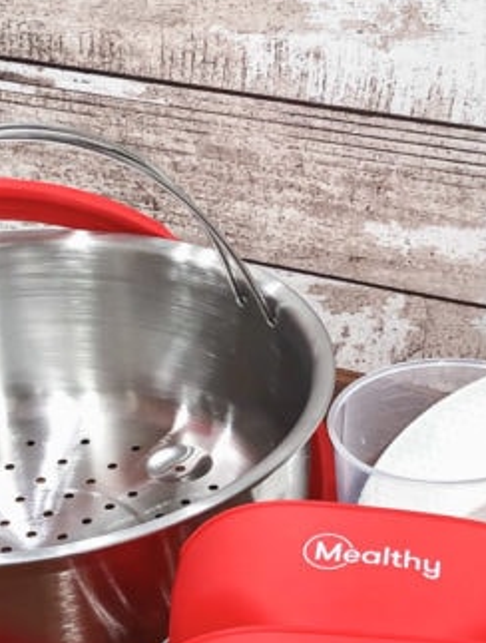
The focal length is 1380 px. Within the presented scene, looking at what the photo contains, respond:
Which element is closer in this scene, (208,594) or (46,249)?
(208,594)

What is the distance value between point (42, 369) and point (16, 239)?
72 mm

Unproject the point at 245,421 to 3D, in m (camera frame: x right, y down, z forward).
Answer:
(0.00, 0.05, 0.68)

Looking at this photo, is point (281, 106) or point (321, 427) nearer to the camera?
point (321, 427)

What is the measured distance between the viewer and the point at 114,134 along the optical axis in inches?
32.6

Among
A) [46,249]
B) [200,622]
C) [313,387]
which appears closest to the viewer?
[200,622]

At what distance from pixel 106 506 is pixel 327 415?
122mm

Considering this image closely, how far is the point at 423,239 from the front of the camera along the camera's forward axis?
0.77 meters

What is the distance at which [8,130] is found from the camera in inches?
23.0

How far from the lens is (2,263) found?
70 centimetres

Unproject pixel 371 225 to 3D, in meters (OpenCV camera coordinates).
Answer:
(0.07, -0.05, 0.78)

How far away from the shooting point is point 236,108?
31.0 inches

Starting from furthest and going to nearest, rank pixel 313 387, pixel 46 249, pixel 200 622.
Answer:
pixel 46 249 → pixel 313 387 → pixel 200 622

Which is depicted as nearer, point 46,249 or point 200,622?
point 200,622

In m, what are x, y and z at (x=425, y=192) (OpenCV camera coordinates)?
(0.10, -0.07, 0.76)

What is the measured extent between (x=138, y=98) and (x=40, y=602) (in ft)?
1.26

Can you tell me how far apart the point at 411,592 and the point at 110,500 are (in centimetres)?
26

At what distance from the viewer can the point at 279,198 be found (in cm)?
80

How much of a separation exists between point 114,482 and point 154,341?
0.25 feet

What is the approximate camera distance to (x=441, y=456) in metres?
0.61

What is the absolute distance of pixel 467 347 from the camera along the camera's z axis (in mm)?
782

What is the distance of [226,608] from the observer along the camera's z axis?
0.44 metres

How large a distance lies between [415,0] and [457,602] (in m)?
0.38
